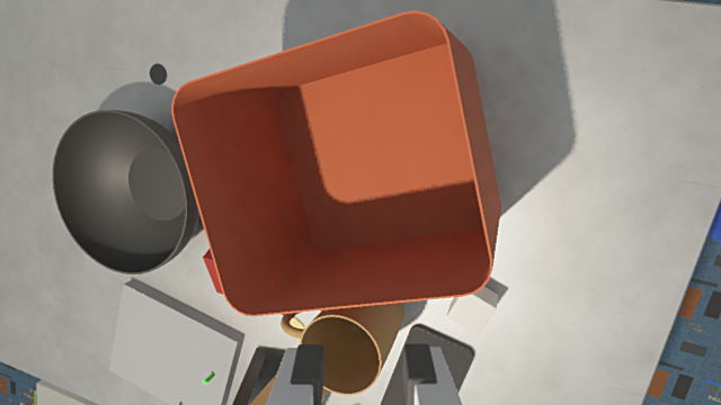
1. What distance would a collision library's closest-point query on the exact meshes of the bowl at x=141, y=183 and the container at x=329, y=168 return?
roughly 0.098 metres
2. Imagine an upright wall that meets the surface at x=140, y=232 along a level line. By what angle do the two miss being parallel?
roughly 54 degrees
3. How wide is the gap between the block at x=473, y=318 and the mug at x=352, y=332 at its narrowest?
roughly 0.053 metres
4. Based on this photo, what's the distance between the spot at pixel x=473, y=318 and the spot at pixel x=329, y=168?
roughly 0.224 metres
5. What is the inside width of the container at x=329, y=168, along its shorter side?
roughly 0.191 metres
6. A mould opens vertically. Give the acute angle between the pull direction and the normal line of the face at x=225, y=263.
roughly 90 degrees
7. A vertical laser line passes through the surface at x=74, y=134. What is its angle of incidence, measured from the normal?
roughly 84 degrees
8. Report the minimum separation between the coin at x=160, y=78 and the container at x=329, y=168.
roughly 0.155 metres
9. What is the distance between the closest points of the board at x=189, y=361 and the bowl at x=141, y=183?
roughly 0.062 metres
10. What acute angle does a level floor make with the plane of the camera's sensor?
roughly 22 degrees
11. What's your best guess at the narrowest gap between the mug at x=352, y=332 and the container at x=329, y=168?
roughly 0.034 metres
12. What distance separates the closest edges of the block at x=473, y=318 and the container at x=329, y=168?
roughly 0.050 metres
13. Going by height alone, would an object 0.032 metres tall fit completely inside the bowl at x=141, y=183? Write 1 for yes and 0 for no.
1
